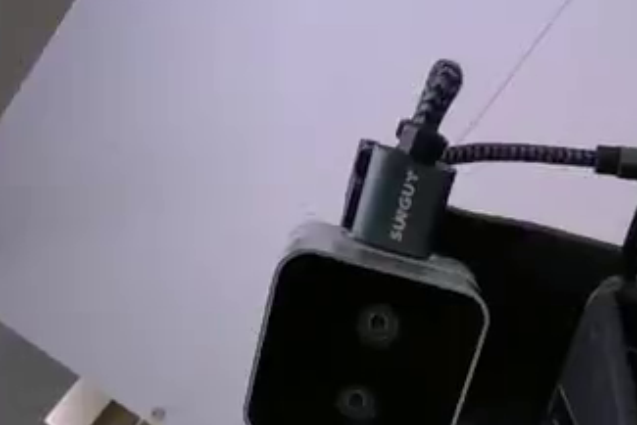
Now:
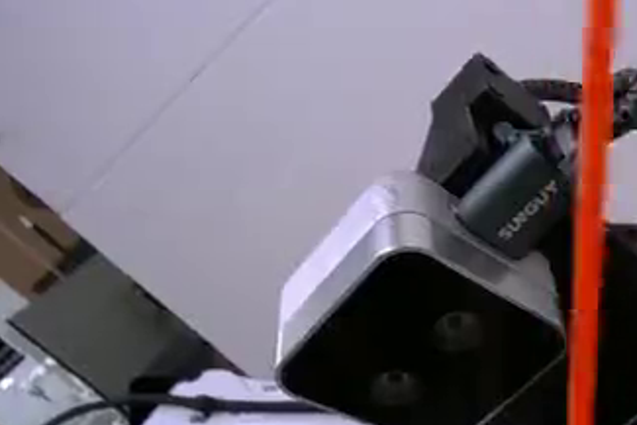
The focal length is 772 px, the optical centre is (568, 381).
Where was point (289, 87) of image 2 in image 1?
hidden
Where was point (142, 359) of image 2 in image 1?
out of view
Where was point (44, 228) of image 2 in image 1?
out of view
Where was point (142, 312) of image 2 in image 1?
out of view
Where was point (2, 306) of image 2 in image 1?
out of view
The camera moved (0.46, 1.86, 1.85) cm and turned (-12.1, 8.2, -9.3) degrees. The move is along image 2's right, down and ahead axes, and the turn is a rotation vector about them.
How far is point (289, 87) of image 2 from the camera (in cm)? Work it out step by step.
Match in image 1: hidden, so can't triangulate
Estimated depth ≈ 74.9 cm
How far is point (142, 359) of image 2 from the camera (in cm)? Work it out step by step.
Match in image 1: out of view, so can't triangulate
Estimated depth ≈ 164.8 cm
